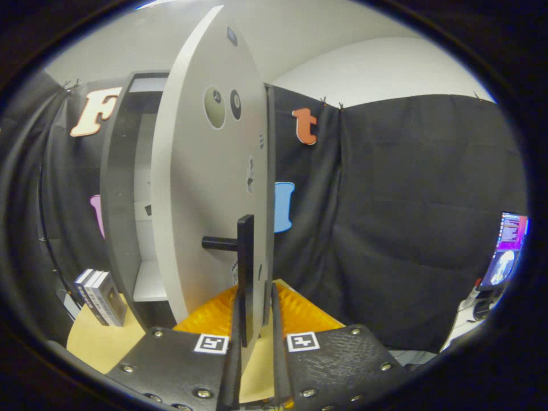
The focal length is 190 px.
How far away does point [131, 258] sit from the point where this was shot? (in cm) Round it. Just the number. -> 39
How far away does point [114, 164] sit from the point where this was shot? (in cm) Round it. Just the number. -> 29
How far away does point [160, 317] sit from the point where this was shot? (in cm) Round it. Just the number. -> 42
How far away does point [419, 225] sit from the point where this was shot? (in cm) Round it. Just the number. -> 76
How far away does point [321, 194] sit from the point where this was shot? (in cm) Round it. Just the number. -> 116
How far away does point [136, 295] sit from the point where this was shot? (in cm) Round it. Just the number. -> 31
